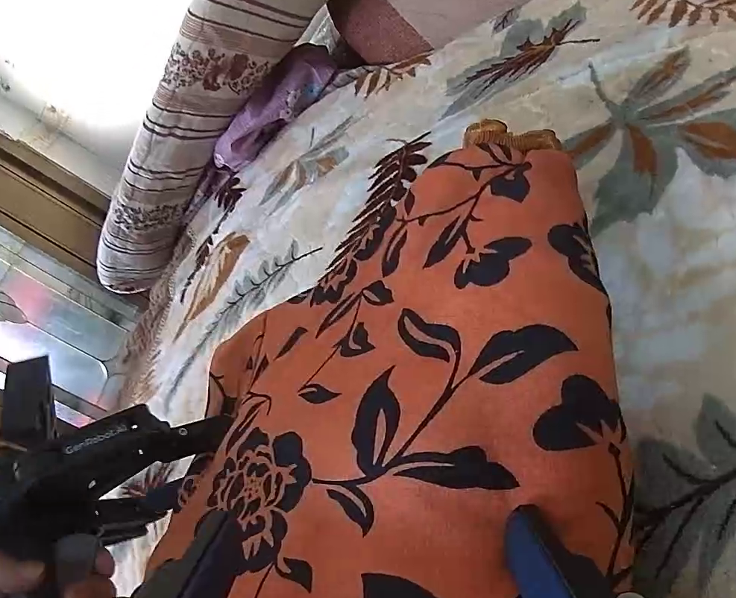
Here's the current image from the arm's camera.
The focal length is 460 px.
The surface at (708, 306) lies at roughly 5.2 inches from the camera.
The surface at (650, 423) lies at roughly 5.0 inches from the camera.
The surface at (716, 204) lies at roughly 5.9 inches from the camera.
